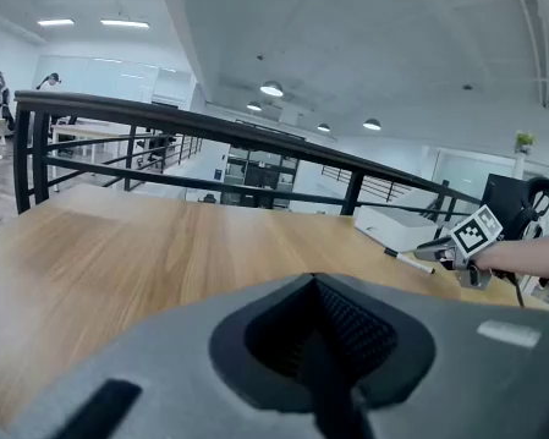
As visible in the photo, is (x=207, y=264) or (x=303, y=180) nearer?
(x=207, y=264)

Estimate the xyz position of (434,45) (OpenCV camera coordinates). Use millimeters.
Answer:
(2877, -3162, 1652)

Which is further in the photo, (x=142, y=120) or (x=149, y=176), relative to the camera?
(x=149, y=176)

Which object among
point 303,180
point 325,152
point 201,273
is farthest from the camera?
point 303,180

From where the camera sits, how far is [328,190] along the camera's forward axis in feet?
25.396

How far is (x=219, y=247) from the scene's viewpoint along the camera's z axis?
378 millimetres

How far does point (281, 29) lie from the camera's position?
110.02 inches

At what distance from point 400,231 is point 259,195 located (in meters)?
0.525

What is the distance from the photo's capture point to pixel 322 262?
1.291 ft

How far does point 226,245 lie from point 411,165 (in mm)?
6896

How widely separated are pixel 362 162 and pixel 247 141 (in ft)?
1.778

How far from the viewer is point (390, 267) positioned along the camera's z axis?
402 millimetres

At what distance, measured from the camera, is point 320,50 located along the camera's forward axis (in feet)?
10.485

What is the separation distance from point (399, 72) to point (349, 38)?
1.637 m

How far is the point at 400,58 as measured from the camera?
96.64 inches

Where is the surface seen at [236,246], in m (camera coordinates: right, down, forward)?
(-0.079, 0.057, 0.394)

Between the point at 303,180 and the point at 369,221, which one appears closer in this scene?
the point at 369,221

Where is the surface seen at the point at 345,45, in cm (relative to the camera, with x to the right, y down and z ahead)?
(142.7, -381.4, 276.7)

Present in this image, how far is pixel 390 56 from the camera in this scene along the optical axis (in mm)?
2548

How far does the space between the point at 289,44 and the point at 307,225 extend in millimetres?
4981

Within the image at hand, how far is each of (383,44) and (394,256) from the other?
4441 mm

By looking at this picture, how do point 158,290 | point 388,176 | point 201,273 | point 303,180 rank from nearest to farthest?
point 158,290
point 201,273
point 388,176
point 303,180

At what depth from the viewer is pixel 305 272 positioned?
353 millimetres
